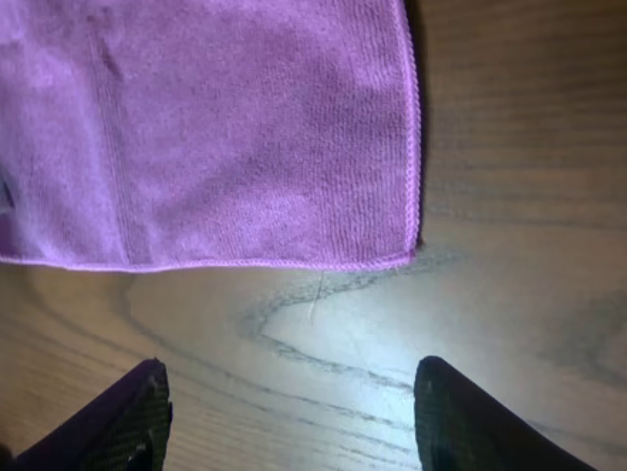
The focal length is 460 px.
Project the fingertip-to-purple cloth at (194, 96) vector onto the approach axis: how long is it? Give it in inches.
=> Roughly 6.4 in.
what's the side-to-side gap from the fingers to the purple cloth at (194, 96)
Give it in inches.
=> Left 1.8 in.
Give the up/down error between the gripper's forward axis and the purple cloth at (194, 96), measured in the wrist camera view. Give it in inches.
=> Up 1.3 in.
